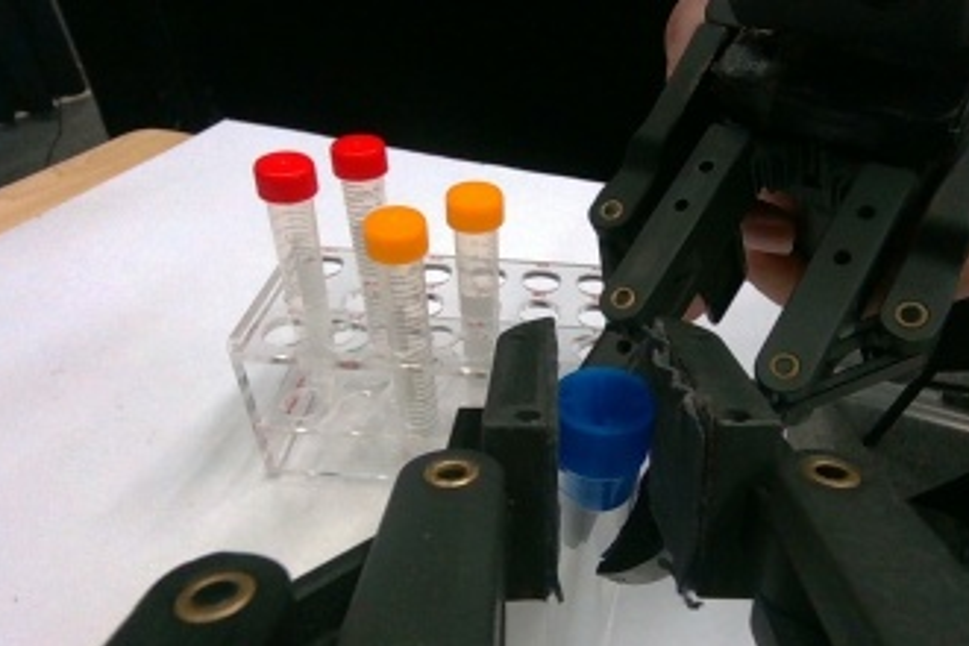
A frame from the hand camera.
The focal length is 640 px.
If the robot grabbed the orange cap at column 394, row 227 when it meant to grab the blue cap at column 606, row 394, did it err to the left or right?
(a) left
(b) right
a
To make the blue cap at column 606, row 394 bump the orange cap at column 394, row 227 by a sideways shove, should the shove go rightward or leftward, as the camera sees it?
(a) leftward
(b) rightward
a
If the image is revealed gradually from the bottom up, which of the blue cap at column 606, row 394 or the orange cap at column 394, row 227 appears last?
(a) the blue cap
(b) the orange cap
b
